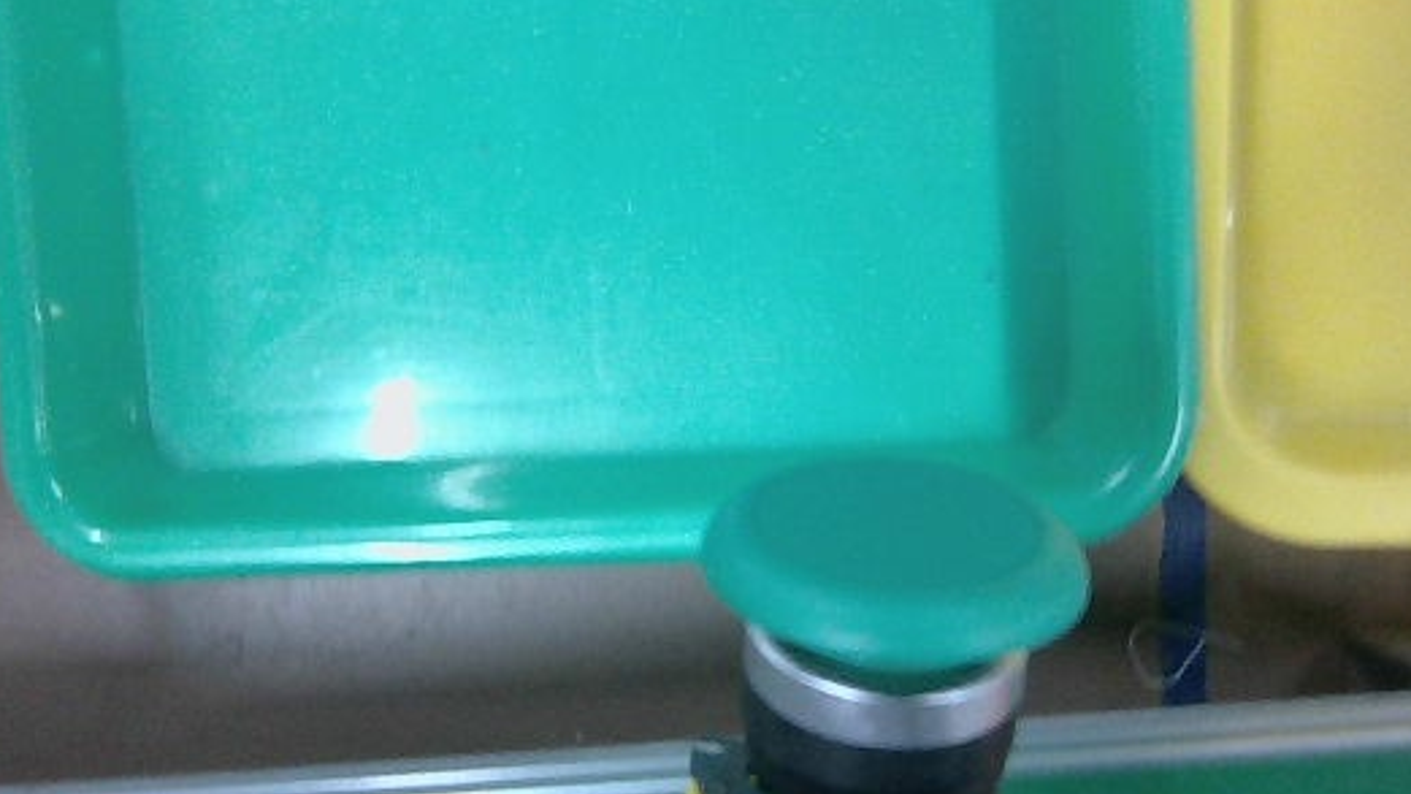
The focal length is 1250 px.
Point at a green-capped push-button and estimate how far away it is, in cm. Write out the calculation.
Position in the image: (908, 570)
Edges: (708, 575), (1087, 575)
Size in pixels = 1087 - 708 = 379 px
Actual size ≈ 3.6 cm
Depth = focal length · actual size / size in pixels = 1250 · 3.6 / 379 = 11.9 cm
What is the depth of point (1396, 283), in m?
0.266
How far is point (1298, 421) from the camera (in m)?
0.262
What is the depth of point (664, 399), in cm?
27.4
